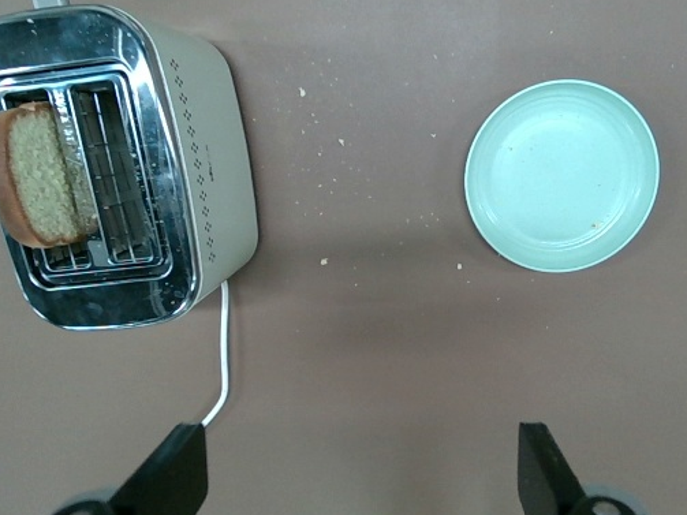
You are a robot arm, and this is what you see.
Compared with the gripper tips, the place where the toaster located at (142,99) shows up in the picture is higher.
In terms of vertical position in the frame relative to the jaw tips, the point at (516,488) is further down.
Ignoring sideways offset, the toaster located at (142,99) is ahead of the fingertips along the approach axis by 0.23 m.
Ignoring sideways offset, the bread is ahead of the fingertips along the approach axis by 0.22 m.
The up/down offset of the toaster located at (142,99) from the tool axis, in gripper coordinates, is 0.14 m up.
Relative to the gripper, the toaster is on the left.
